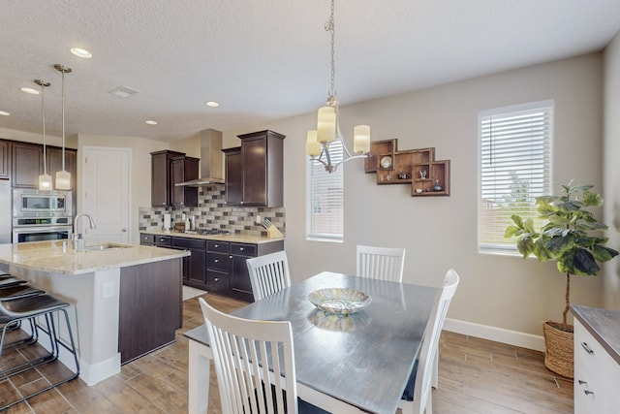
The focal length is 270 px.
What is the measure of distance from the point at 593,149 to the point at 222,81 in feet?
11.6

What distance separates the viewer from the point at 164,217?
18.5ft

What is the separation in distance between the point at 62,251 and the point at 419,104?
403 centimetres

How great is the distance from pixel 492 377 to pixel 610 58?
2687 millimetres

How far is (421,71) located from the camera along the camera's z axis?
2674mm

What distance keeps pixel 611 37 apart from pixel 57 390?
16.2 ft

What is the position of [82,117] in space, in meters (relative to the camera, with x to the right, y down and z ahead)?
(-3.40, -1.33, 4.07)

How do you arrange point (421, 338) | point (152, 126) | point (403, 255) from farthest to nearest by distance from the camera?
point (152, 126) → point (403, 255) → point (421, 338)

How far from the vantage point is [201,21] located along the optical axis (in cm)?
196

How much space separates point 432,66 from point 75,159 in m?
5.98

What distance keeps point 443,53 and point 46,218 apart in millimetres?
6196

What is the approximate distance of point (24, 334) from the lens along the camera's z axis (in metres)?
2.82

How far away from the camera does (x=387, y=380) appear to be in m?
0.96

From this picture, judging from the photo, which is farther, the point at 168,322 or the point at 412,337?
the point at 168,322

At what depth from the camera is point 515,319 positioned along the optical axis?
2.63m

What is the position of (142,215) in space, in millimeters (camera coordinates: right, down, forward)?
(-3296, 172, 5363)

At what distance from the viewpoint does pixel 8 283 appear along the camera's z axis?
7.74 feet

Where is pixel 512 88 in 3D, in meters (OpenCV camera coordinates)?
(1.98, -1.15, 2.65)

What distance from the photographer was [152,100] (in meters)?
3.42

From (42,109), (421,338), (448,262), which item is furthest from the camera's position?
(42,109)

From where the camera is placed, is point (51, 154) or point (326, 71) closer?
point (326, 71)

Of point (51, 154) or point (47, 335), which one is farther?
point (51, 154)

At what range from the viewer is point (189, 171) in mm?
5250
